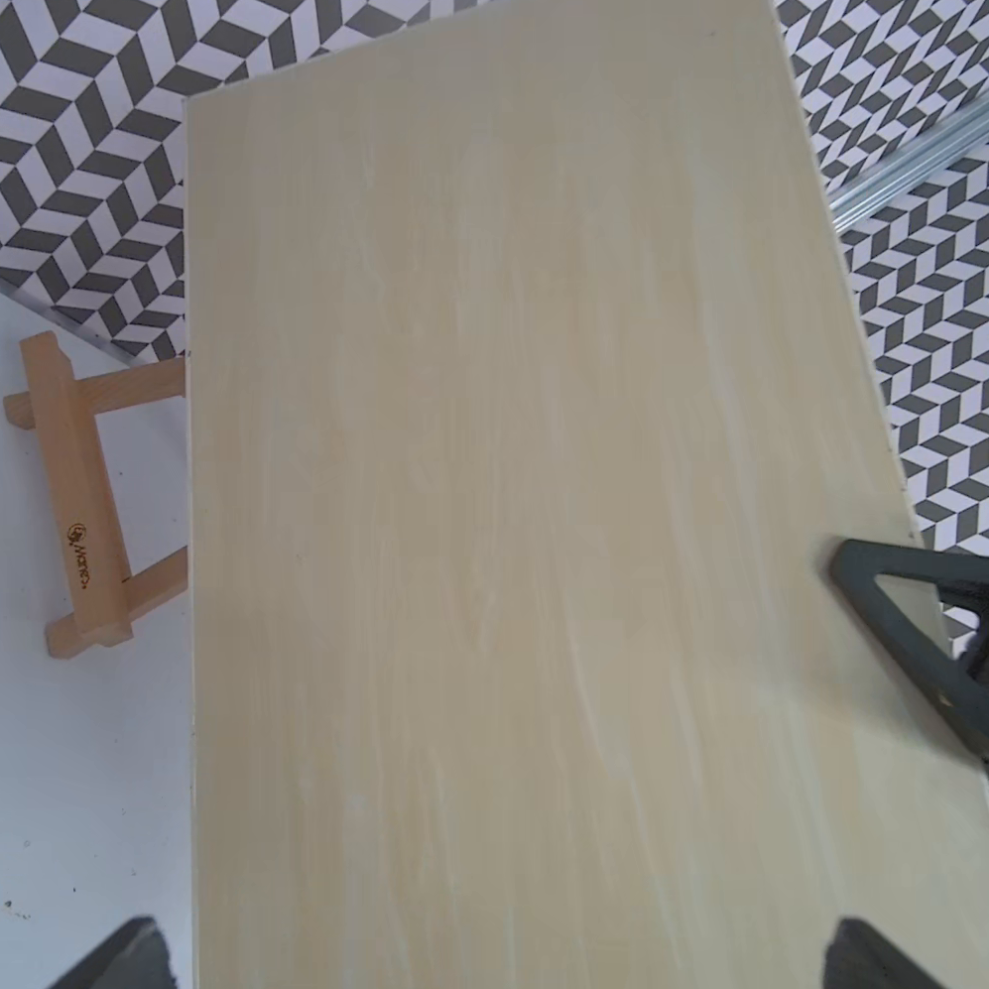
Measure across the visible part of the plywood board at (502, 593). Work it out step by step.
Actual size: about 29.0 cm
Endpoints: (195, 676), (901, 486)
Apparent size = sqrt((901 - 195)^2 + (676 - 486)^2) = 731 px
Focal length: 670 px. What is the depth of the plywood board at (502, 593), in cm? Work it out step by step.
Distance from the camera = focal length * actual size / apparent size = 670 * 29.0 / 731 = 26.6 cm
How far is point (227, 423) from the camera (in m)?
0.311
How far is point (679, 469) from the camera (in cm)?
26.8
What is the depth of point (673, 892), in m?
0.235
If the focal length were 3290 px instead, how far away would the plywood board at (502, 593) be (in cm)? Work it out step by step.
Distance from the camera = focal length * actual size / apparent size = 3290 * 29.0 / 731 = 130.5 cm
